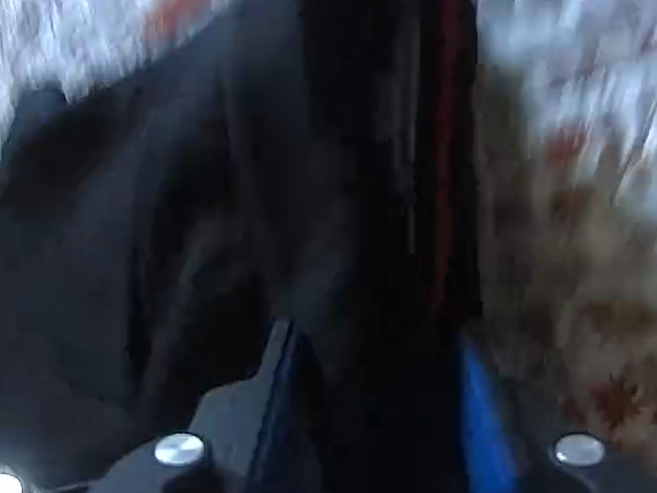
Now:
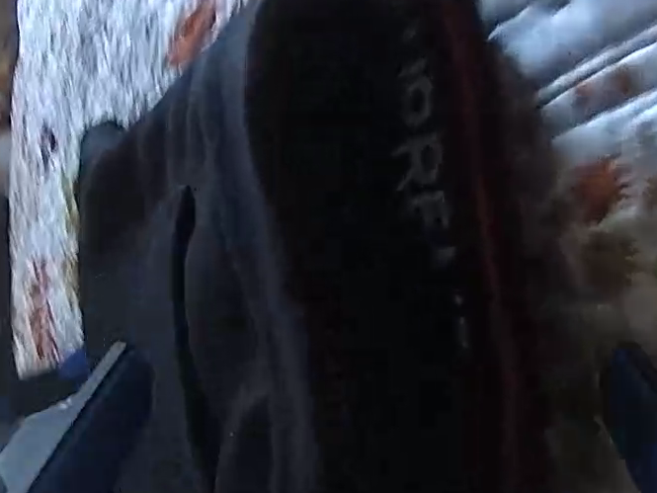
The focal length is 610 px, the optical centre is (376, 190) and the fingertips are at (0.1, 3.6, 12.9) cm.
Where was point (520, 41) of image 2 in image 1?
[510, 33]
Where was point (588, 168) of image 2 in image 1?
[557, 129]
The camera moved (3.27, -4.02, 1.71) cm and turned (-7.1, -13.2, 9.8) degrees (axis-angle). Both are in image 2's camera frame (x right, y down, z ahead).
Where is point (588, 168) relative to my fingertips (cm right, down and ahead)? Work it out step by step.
Same point in image 1: (557, 129)
Lens distortion: small
Corrected for the turn = (557, 129) rotated by (7.1, 13.2, -9.8) degrees = (708, -6)
Disparity in y = -6 - 168 = -174 px
Pixels from centre = -6 - 190 = -196 px
Depth = (focal length × move down - pixels from centre × move ahead) / disparity = (610 × (-4.02) - (-196) × 1.71) / (-174) = (-2452.2 - (-335.16)) / (-174) = -2117.04 / (-174) = 12.2 cm
Right of the camera ≈ 4.4 cm
Down from the camera ≈ -0.5 cm
From the fingertips = (right, down, depth) - fingertips = (4.4, -0.5, 12.2) - (0.1, 3.6, 12.9) = (4.3, -4.1, -0.7) cm
Between the fingers? no
